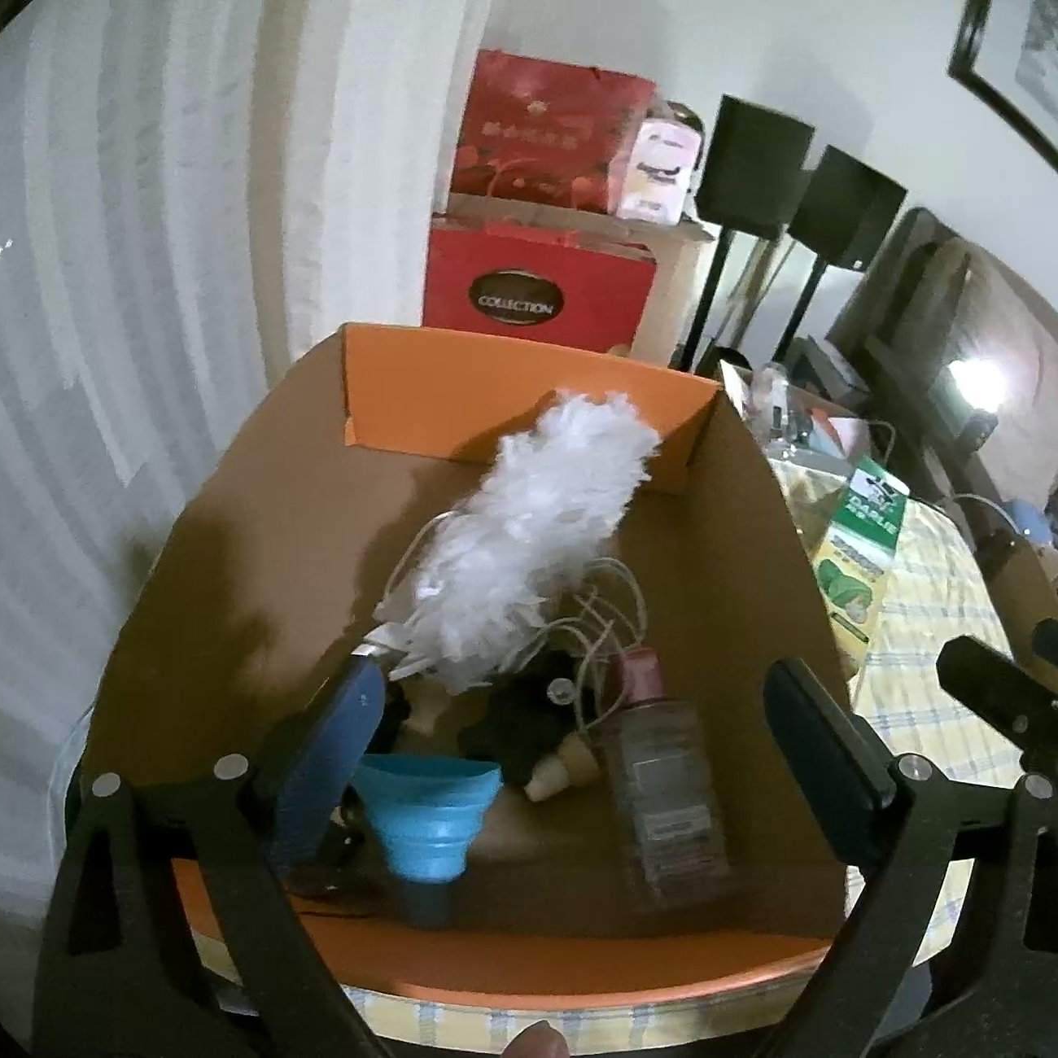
Input: If the true camera distance of the fluffy white duster were mistakenly recorded as the distance of the blue collapsible funnel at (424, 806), would the recorded value for the blue collapsible funnel be too low or too high?
Output: too high
Input: Should the photographer's focus distance for the blue collapsible funnel be set nearer or farther compared with that for the fluffy white duster?
Output: nearer
